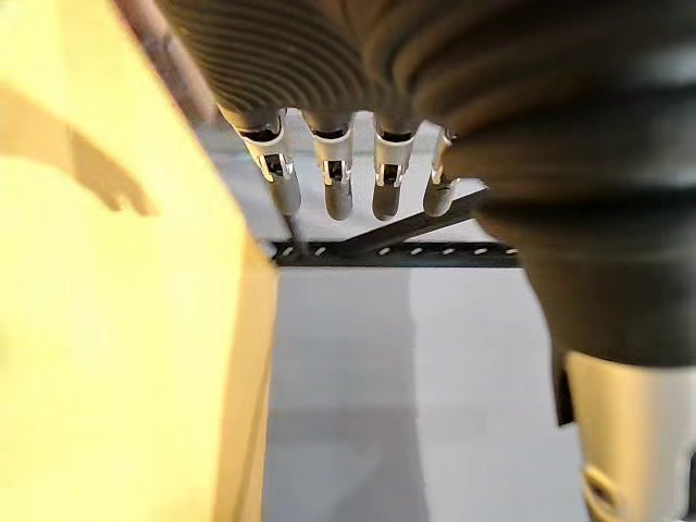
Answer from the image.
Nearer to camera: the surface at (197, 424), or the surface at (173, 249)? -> The surface at (173, 249)
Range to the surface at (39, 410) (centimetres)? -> 12.9 cm
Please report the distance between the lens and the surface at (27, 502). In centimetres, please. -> 12.4 cm
